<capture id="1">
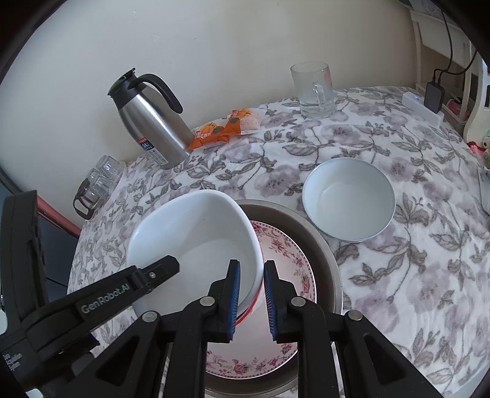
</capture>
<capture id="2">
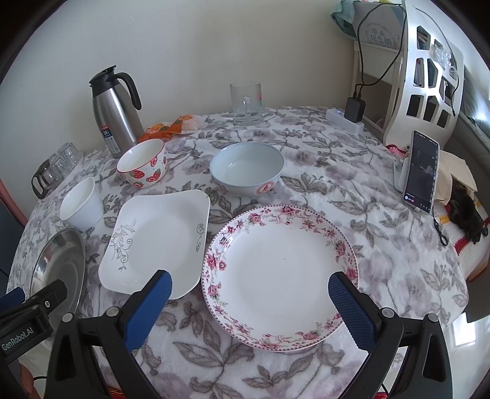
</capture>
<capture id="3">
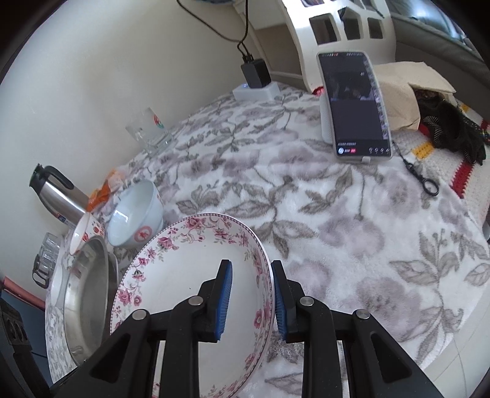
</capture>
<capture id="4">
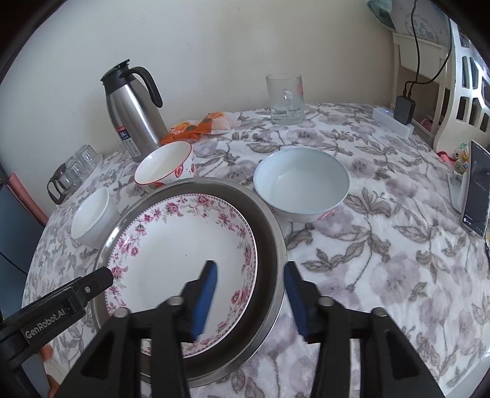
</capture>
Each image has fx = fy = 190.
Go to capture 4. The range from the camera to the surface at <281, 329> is 15.8 cm.
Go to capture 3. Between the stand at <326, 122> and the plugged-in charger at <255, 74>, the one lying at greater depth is the plugged-in charger.
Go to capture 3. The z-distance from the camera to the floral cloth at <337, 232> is 16.6 cm.
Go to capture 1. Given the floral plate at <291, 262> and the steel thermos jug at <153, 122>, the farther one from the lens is the steel thermos jug.
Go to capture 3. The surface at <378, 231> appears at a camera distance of 14.9 cm.
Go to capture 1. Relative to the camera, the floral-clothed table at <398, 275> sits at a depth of 16.7 cm.
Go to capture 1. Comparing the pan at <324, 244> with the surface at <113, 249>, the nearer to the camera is the pan at <324, 244>.
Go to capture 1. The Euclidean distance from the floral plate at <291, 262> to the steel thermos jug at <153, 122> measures 40.1 cm.
